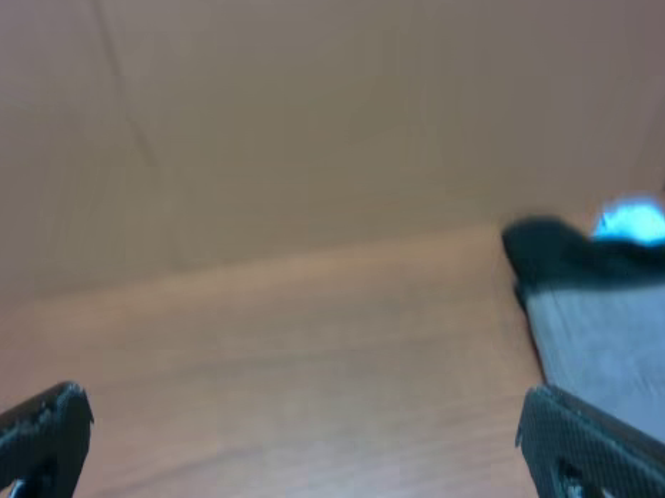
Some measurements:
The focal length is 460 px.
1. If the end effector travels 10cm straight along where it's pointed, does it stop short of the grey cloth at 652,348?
Yes
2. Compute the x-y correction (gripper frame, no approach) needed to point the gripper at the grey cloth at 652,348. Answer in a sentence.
Move the gripper 30.6cm to the right and 18.5cm down.
